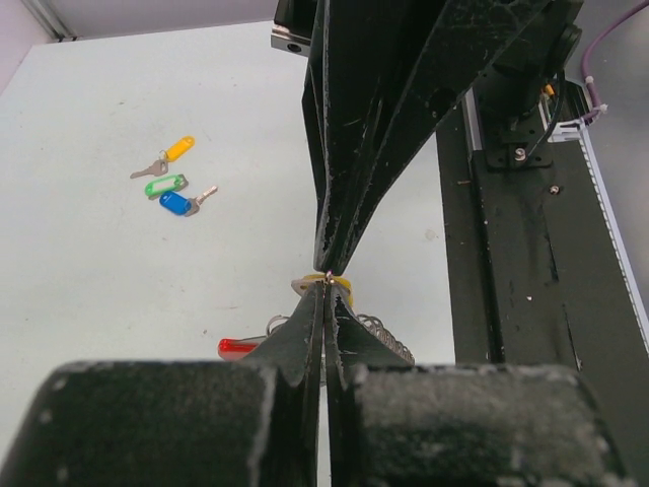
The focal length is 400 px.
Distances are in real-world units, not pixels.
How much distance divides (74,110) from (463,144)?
1.924ft

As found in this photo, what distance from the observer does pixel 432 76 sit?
0.106 metres

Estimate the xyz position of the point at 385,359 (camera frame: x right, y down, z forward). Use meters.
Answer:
(0.012, 0.023, 0.080)

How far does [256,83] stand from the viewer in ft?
1.909

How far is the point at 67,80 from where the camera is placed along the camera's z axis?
2.149ft

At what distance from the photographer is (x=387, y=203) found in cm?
45.2

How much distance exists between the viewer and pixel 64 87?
2.123ft

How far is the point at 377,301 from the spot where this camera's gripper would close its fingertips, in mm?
257

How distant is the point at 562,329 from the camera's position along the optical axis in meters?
0.356

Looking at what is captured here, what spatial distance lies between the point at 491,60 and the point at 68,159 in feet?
2.053

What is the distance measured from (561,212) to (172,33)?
2.178 ft

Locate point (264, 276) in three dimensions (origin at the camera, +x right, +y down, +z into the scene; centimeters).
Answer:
(-6.9, 3.2, 42.9)

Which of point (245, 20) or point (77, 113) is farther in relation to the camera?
point (245, 20)

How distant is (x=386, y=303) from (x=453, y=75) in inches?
12.17

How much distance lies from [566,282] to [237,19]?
26.81 inches

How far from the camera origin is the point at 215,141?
1.759 feet

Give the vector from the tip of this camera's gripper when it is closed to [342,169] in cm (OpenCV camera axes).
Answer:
(0.6, -4.3, -2.0)

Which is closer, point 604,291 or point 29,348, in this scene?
point 604,291

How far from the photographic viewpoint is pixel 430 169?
465 mm

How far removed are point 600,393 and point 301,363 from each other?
1.164 ft

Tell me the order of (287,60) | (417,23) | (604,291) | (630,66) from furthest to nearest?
(287,60), (630,66), (604,291), (417,23)

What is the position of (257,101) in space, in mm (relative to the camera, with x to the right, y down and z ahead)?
(-101, -206, 562)

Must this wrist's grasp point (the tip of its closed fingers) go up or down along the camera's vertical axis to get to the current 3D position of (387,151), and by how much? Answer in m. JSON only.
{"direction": "up", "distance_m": 0.047}

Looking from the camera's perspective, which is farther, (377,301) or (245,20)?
(245,20)

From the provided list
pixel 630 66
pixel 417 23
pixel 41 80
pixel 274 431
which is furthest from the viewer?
pixel 41 80

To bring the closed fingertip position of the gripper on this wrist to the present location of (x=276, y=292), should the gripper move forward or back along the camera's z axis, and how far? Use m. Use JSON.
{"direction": "forward", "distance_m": 0.268}

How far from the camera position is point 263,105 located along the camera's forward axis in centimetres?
55.7
